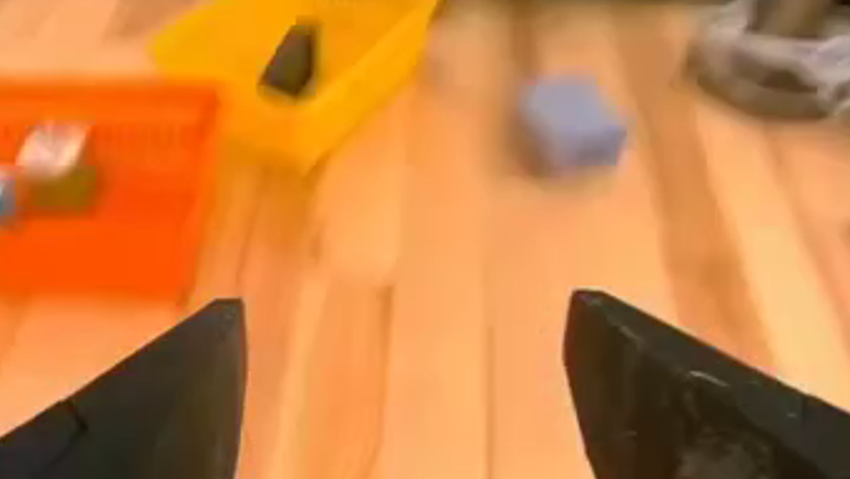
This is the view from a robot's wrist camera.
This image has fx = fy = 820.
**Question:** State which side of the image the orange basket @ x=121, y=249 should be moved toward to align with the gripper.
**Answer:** right

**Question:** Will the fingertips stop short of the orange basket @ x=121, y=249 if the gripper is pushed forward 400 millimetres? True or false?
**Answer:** false

